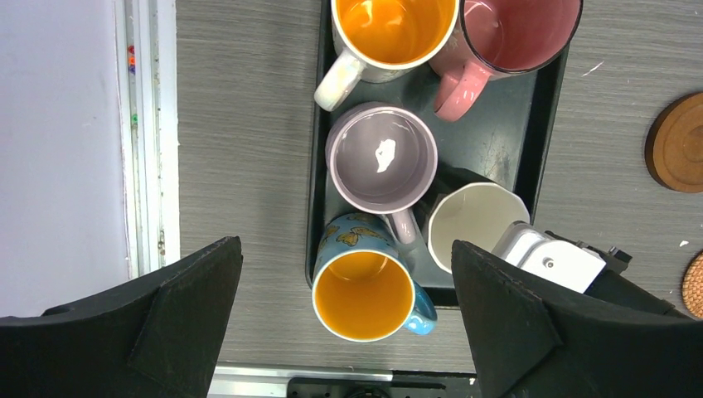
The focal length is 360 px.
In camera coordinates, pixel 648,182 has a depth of 40.5cm.
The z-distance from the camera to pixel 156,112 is 38.6cm.
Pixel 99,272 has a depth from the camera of 40.3cm.
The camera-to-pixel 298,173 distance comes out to 38.7cm.
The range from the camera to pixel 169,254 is 41.5cm.
